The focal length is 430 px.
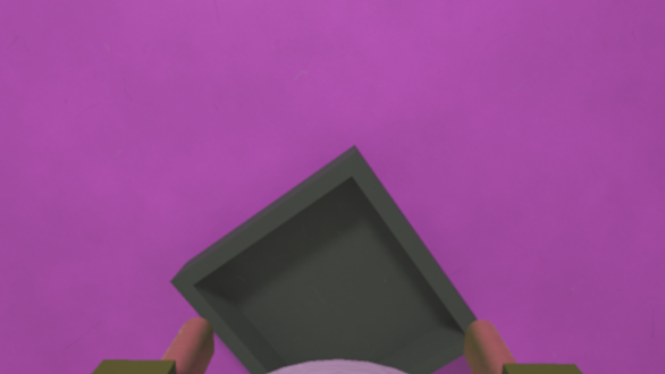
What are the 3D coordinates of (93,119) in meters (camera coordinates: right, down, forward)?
(-0.119, -0.034, 0.219)

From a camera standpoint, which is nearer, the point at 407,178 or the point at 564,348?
the point at 407,178

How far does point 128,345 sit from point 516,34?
0.27 m

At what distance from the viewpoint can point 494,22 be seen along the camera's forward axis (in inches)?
7.99

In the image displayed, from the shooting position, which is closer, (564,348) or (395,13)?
(395,13)

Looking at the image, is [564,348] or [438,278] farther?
[564,348]

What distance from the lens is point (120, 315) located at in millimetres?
245

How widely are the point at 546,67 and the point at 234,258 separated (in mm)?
185

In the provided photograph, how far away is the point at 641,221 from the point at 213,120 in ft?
0.75

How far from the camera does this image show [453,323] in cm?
23.3

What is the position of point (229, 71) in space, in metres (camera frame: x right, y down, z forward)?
(-0.050, -0.056, 0.211)

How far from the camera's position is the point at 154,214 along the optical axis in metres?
0.23

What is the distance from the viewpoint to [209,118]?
217 mm

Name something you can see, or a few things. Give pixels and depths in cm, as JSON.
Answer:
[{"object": "tray", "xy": [329, 281], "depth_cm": 23.4}]

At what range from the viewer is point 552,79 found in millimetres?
209

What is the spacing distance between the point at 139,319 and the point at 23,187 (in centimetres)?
9.2

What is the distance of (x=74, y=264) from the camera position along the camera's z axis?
0.24 m

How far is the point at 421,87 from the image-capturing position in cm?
21.1
